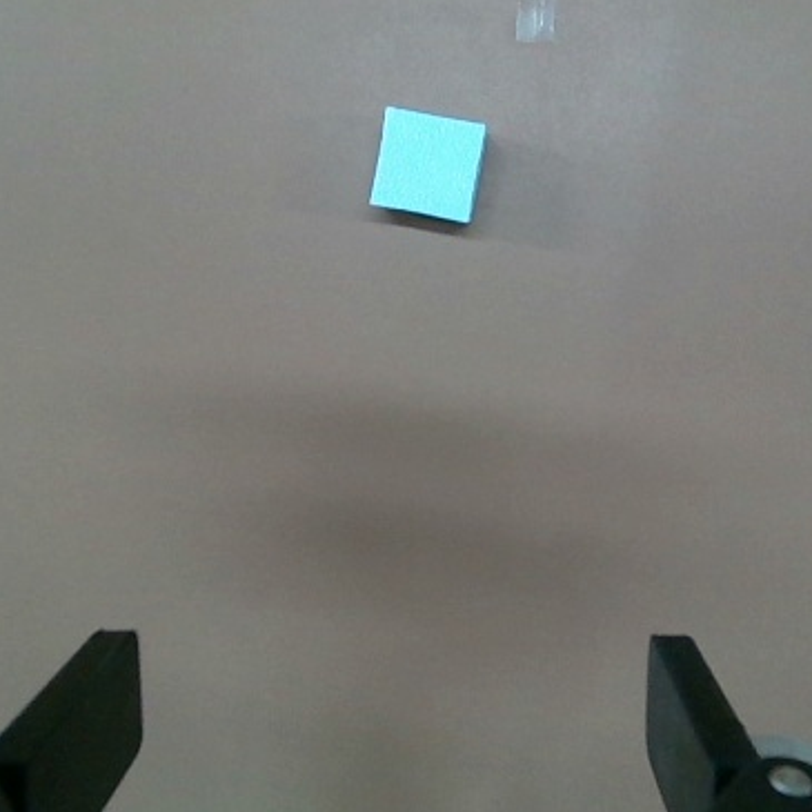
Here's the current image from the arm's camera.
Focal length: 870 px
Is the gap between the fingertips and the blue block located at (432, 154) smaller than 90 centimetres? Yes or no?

Yes

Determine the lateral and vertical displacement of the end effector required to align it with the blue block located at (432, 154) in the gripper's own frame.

Left: 0.2 centimetres and up: 13.5 centimetres

